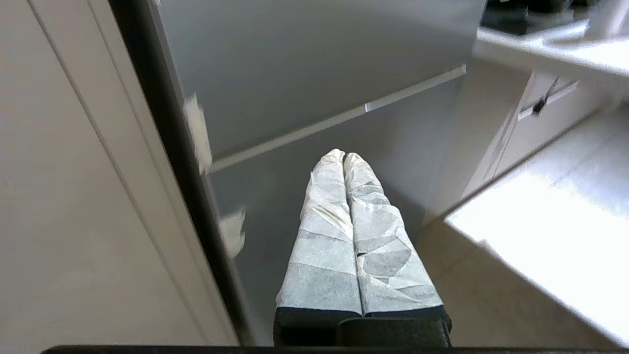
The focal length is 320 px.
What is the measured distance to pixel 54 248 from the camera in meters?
0.467

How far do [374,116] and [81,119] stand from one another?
457 mm

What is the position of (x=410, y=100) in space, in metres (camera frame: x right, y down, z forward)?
(0.198, -0.161, 0.654)

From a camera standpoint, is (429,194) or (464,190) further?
(464,190)

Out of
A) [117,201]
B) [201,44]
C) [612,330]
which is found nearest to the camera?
[201,44]

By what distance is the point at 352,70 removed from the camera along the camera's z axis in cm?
52.0

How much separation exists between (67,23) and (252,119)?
227 millimetres

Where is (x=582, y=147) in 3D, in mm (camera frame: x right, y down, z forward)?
(1492, -178, 1770)

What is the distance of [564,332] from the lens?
103.3 centimetres

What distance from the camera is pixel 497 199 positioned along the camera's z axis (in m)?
1.510

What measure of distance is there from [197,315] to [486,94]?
1033 mm

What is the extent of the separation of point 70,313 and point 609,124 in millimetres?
2636

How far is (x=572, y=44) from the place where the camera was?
0.633 m

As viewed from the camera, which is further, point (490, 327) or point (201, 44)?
point (490, 327)

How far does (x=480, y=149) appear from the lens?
4.009 ft

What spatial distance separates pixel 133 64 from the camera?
0.405 m

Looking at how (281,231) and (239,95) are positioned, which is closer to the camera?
(239,95)

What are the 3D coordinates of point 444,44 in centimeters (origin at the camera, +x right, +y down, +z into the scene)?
(26.0, -26.4, 63.2)

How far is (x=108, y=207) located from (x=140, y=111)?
15.7cm

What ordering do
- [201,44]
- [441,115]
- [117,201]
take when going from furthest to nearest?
[441,115] → [117,201] → [201,44]

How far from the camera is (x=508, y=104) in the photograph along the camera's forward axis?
3.778 ft

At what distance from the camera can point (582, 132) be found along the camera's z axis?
1.866m

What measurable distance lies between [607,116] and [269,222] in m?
2.404
